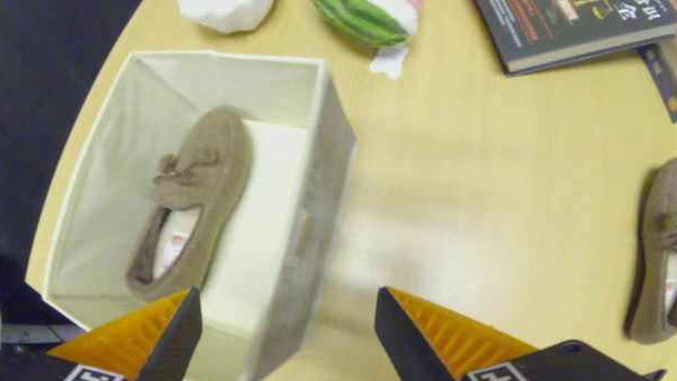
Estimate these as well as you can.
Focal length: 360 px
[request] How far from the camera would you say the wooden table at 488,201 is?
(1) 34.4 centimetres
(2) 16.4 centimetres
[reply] 1
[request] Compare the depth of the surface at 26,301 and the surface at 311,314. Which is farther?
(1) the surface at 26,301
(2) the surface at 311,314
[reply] 1
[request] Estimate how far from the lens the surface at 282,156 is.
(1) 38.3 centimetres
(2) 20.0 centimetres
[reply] 1
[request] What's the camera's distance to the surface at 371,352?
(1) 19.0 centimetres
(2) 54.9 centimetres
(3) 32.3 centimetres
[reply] 3
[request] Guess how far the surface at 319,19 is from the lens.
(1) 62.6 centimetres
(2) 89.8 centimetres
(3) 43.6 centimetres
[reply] 3
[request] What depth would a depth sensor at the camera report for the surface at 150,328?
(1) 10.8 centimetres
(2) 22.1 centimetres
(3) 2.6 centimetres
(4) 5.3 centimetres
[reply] 1
